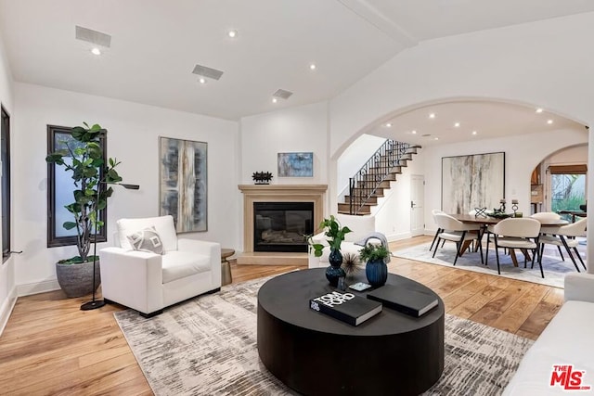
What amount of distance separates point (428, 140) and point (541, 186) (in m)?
3.96

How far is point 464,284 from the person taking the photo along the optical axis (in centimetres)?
405

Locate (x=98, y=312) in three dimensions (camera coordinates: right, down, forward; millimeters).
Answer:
(-2076, 1206, 3102)

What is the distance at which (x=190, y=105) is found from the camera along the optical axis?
4.83 meters

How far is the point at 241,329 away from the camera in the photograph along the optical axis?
2695 mm

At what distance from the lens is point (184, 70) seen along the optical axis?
3.86 m

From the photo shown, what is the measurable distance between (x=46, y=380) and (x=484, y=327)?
3.51m

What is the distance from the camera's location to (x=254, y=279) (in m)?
4.24

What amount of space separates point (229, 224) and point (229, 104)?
221 cm

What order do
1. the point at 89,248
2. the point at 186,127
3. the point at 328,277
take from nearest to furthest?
1. the point at 328,277
2. the point at 89,248
3. the point at 186,127

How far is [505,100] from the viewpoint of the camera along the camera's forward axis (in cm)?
358

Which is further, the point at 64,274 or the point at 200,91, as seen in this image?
the point at 200,91

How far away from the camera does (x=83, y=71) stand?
11.6 ft

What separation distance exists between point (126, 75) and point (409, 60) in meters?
3.86

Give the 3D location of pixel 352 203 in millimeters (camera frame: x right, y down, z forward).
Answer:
(1436, 145, 7699)

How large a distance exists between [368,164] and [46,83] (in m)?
7.51

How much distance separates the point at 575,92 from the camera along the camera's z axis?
3107 millimetres

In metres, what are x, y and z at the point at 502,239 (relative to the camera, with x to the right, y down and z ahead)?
(3.36, 0.68, 4.84)

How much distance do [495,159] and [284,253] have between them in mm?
5956

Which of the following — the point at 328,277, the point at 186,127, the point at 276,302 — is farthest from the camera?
the point at 186,127

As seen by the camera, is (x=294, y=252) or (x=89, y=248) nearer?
(x=89, y=248)

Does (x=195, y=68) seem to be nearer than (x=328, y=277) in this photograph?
No

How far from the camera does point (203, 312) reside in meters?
3.06
